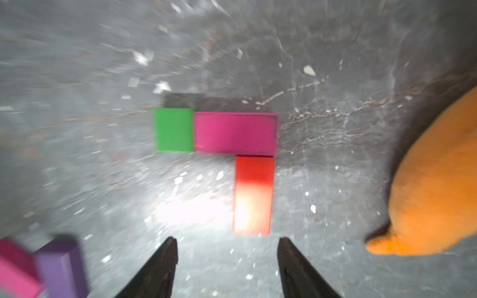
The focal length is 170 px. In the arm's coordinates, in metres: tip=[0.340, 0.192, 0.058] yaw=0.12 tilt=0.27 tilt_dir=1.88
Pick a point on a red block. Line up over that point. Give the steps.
Red block: pixel (254, 169)
Going straight down, the gripper lands at: (234, 208)
Offset right in the picture ~ 0.015 m
Offset up in the picture ~ 0.031 m
Picture right, in the arm's axes = (cos(yaw), sin(yaw)) = (cos(0.12), sin(0.12)) = (0.993, 0.120)
Picture up, in the arm's axes = (-sin(yaw), cos(yaw)) = (-0.120, 0.993)
Move = offset right * picture right + offset up * picture up = 0.015 * (0.993, 0.120) + 0.031 * (-0.120, 0.993) = (0.011, 0.033) m
Goal = tip + move = (0.340, 0.192) + (0.011, 0.033) = (0.351, 0.225) m
Distance to move = sqrt(0.011**2 + 0.033**2) = 0.035 m
Lined up to begin with (within 0.02 m)? 0.035 >= 0.02, so no
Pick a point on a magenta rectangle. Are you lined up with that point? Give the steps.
Magenta rectangle: pixel (236, 133)
Going straight down, the gripper lands at: (234, 208)
Offset right in the picture ~ 0.001 m
Offset up in the picture ~ 0.055 m
Picture right, in the arm's axes = (cos(yaw), sin(yaw)) = (cos(0.12), sin(0.12)) = (0.993, 0.120)
Picture up, in the arm's axes = (-sin(yaw), cos(yaw)) = (-0.120, 0.993)
Move = offset right * picture right + offset up * picture up = 0.001 * (0.993, 0.120) + 0.055 * (-0.120, 0.993) = (-0.006, 0.055) m
Goal = tip + move = (0.340, 0.192) + (-0.006, 0.055) = (0.334, 0.247) m
Distance to move = sqrt((-0.006)**2 + 0.055**2) = 0.055 m
Lined up (within 0.02 m)? 0.055 >= 0.02, so no
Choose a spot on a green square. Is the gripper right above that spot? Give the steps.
Green square: pixel (174, 133)
Going straight down, the gripper lands at: (234, 208)
Offset right in the picture ~ -0.044 m
Offset up in the picture ~ 0.055 m
Picture right, in the arm's axes = (cos(yaw), sin(yaw)) = (cos(0.12), sin(0.12)) = (0.993, 0.120)
Picture up, in the arm's axes = (-sin(yaw), cos(yaw)) = (-0.120, 0.993)
Move = offset right * picture right + offset up * picture up = -0.044 * (0.993, 0.120) + 0.055 * (-0.120, 0.993) = (-0.050, 0.049) m
Goal = tip + move = (0.340, 0.192) + (-0.050, 0.049) = (0.290, 0.241) m
Distance to move = sqrt((-0.050)**2 + 0.049**2) = 0.070 m
Lined up (within 0.02 m)? 0.070 >= 0.02, so no
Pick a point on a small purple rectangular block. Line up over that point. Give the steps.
Small purple rectangular block: pixel (58, 262)
Going straight down, the gripper lands at: (234, 208)
Offset right in the picture ~ -0.160 m
Offset up in the picture ~ -0.057 m
Picture right, in the arm's axes = (cos(yaw), sin(yaw)) = (cos(0.12), sin(0.12)) = (0.993, 0.120)
Picture up, in the arm's axes = (-sin(yaw), cos(yaw)) = (-0.120, 0.993)
Move = offset right * picture right + offset up * picture up = -0.160 * (0.993, 0.120) + (-0.057) * (-0.120, 0.993) = (-0.152, -0.076) m
Goal = tip + move = (0.340, 0.192) + (-0.152, -0.076) = (0.188, 0.116) m
Distance to move = sqrt((-0.152)**2 + (-0.076)**2) = 0.170 m
Lined up to begin with (within 0.02 m)? 0.170 >= 0.02, so no
